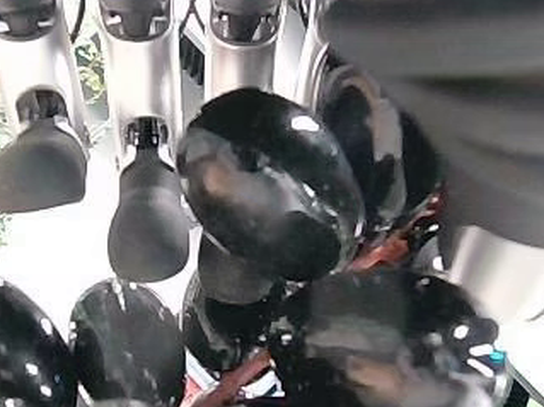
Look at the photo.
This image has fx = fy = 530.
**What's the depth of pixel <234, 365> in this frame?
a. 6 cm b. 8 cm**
b

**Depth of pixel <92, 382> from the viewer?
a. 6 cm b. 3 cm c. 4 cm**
a

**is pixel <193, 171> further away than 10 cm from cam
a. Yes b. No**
b

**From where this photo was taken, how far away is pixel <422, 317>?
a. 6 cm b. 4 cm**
a

